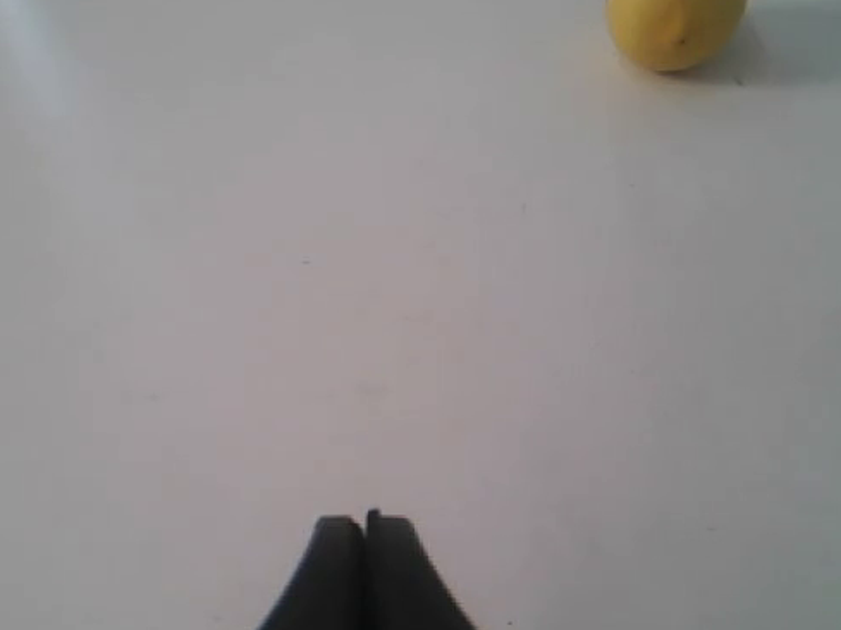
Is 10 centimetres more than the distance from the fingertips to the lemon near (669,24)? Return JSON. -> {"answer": false}
